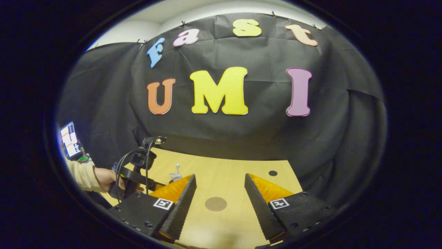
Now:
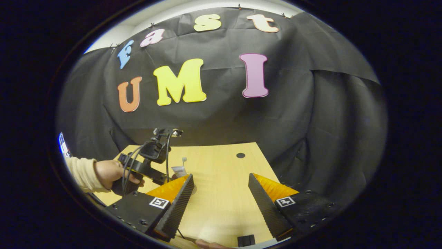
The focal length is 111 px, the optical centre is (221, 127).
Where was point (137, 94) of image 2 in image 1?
[169, 97]
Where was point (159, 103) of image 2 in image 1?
[193, 110]
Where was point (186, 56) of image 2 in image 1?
[228, 62]
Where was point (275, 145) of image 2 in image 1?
[306, 165]
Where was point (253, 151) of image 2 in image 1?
[285, 170]
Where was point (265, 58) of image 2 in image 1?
[310, 74]
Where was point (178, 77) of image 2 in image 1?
[218, 85]
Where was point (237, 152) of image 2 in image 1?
[270, 170]
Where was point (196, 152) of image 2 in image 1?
[228, 166]
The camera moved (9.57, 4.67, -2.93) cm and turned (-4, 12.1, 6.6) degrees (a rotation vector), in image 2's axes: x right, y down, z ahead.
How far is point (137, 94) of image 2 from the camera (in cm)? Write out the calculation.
Match in image 1: (169, 97)
Lens distortion: too large to triangulate
Depth ≈ 64.1 cm
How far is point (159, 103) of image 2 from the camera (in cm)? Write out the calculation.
Match in image 1: (193, 110)
Lens distortion: too large to triangulate
Depth ≈ 67.5 cm
